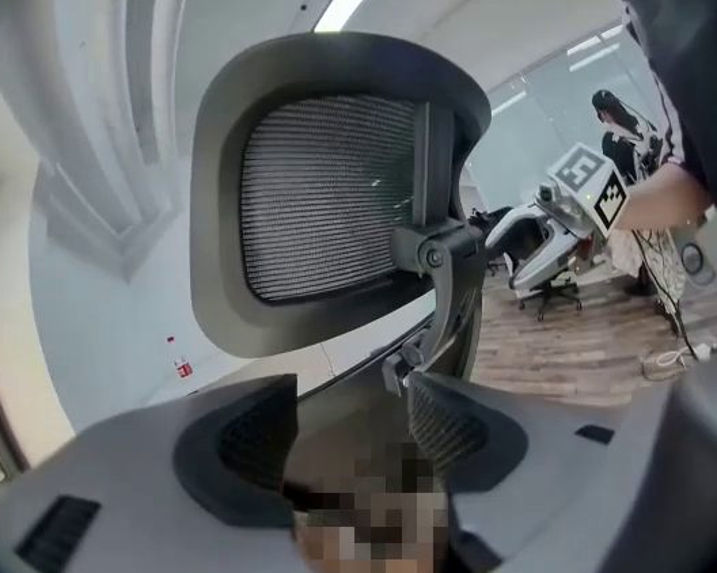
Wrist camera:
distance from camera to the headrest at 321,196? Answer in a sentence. Its depth is about 12.6 centimetres.
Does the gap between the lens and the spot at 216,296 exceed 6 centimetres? yep
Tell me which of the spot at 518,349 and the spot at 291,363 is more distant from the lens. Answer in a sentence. The more distant is the spot at 518,349.
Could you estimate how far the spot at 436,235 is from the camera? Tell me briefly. About 13.2 centimetres from the camera.
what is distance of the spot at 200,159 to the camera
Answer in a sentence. I'd say 8.3 centimetres.
